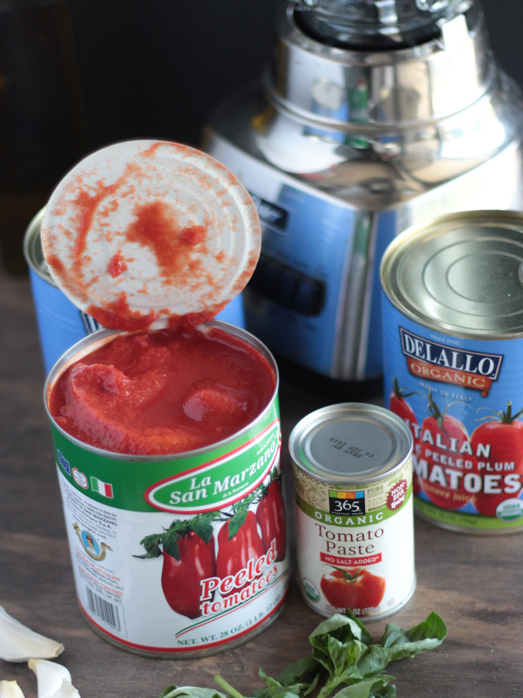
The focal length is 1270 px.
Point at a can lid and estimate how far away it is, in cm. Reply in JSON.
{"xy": [150, 234], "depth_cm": 55.8}
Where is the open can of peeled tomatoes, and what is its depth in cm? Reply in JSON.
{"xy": [164, 406], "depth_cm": 54.9}
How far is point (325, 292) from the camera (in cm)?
65.3
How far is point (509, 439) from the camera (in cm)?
57.6
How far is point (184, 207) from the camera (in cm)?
55.2
